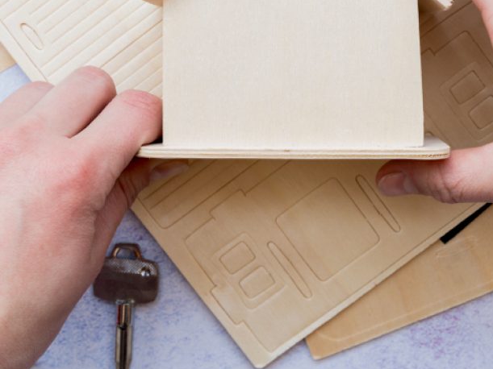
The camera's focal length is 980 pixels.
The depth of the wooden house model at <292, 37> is 332 millimetres.
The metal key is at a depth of 423 millimetres.
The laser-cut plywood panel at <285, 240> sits 418 millimetres from the camera.
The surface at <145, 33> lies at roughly 406 millimetres from the camera.
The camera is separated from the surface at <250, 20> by 332 millimetres.
